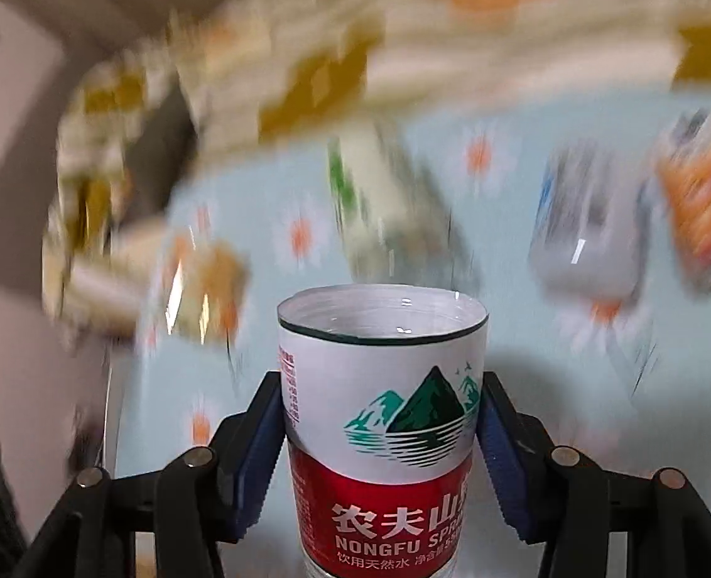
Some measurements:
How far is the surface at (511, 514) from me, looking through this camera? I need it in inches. 2.8 in.
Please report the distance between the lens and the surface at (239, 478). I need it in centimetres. 7.2 cm.
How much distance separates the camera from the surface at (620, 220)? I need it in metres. 0.156 m.
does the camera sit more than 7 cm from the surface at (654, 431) Yep.
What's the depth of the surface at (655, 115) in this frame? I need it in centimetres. 20.4 cm.
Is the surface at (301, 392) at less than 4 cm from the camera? Nope.
